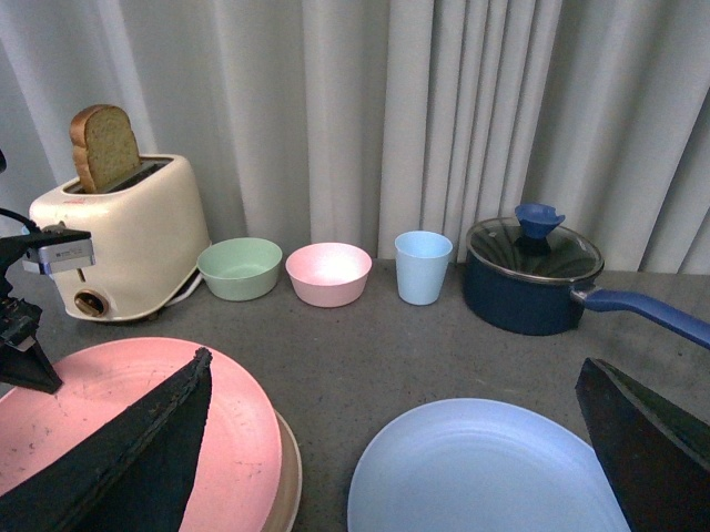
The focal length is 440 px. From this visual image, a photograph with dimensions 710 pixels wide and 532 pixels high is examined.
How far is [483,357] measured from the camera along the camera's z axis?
1.687ft

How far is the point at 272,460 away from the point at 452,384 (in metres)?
0.223

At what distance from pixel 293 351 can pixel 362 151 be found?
1.008 feet

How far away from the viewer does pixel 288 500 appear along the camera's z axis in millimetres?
332

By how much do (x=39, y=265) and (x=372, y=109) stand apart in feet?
1.470

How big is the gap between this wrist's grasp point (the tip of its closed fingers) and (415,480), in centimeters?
31.5

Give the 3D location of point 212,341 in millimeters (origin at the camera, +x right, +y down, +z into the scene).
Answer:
(-173, 86, 536)

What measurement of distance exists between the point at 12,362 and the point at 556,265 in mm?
539

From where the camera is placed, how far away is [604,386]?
91mm

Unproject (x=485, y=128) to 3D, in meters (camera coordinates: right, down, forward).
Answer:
(0.175, -0.193, 0.593)

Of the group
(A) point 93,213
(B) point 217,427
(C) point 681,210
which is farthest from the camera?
(C) point 681,210

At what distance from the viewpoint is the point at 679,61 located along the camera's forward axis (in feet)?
1.757

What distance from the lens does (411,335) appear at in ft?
1.804

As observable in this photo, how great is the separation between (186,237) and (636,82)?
639mm

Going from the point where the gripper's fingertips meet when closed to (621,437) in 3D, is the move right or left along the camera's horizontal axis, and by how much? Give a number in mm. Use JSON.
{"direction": "right", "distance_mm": 44}

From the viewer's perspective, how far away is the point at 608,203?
663 mm

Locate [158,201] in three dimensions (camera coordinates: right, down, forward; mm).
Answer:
(-250, -89, 557)

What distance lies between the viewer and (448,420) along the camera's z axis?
41.2cm

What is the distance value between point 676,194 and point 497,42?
0.342 m

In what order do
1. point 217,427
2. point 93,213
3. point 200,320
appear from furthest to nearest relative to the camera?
point 200,320 > point 93,213 > point 217,427

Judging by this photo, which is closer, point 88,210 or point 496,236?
point 88,210

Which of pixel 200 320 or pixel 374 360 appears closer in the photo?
pixel 374 360

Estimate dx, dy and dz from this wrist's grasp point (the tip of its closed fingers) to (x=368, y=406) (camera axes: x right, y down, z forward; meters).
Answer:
(0.006, 0.115, 0.350)

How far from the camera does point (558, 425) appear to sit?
0.395m

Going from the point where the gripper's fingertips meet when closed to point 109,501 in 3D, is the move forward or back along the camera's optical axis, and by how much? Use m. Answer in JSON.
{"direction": "back", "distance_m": 0.037}

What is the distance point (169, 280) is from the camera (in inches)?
23.11
